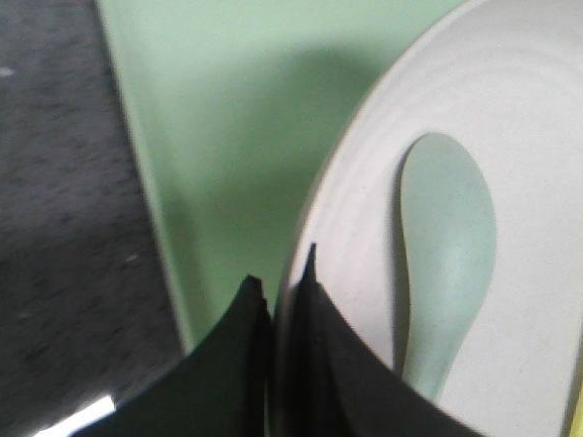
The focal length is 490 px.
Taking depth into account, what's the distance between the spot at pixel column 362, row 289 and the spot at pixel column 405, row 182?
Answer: ~37 millimeters
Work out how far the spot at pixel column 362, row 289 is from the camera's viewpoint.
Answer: ~156 millimeters
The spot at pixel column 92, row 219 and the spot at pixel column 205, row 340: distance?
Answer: ~131 millimeters
